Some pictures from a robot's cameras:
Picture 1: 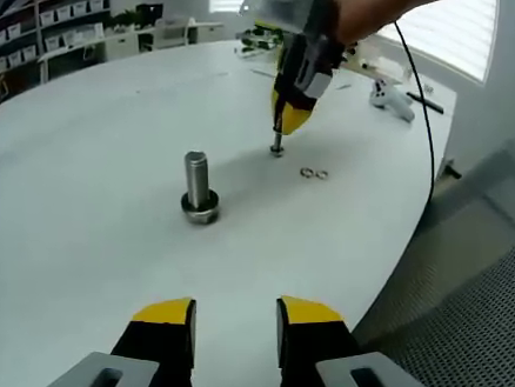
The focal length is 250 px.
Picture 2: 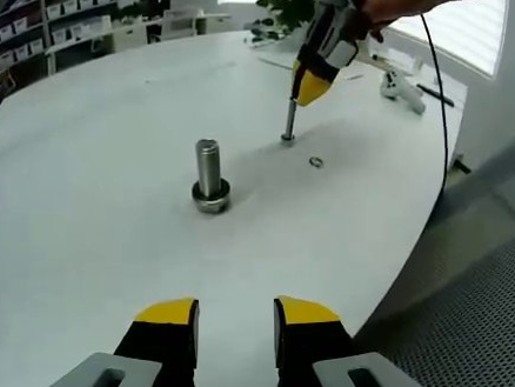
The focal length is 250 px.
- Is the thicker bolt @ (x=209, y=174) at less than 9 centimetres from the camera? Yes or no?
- No
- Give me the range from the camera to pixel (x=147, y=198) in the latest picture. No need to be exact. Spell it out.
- Twenty-four centimetres
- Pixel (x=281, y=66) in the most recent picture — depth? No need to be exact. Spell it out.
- Sixty-three centimetres
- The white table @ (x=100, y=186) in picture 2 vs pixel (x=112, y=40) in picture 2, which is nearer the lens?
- The white table @ (x=100, y=186) in picture 2
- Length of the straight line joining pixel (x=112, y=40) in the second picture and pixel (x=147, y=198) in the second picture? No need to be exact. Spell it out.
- Three hundred fourteen centimetres
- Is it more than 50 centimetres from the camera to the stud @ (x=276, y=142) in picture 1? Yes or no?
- No
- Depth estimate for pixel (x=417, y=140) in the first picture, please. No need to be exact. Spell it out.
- Forty-four centimetres
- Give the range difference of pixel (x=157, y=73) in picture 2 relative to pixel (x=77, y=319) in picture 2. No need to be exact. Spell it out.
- Forty-one centimetres
